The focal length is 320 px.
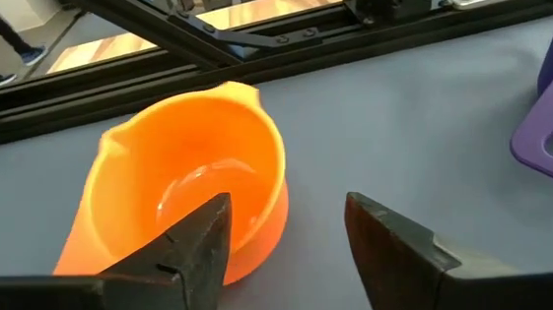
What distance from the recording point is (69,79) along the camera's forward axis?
0.282 meters

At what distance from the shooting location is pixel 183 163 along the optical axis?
159mm

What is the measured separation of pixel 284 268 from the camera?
0.145 meters

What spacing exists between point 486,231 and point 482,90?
101mm

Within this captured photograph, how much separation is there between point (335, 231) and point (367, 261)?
0.062 meters

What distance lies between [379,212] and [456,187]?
0.090 meters

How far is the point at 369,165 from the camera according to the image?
0.178 meters

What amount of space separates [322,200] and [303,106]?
7.9cm

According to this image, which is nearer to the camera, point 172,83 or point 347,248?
point 347,248

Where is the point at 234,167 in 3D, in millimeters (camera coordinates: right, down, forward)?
(-21, 6, 159)

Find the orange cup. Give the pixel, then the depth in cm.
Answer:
(188, 202), 15.7 cm

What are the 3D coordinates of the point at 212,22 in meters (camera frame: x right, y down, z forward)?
(-0.073, -0.151, 0.364)

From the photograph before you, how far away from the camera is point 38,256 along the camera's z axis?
171mm

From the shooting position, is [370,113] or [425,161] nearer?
[425,161]

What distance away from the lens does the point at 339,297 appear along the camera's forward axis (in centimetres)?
13.2

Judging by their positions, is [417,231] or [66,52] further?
[66,52]

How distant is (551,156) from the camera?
11.4cm

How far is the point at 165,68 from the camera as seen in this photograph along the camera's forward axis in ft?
0.903
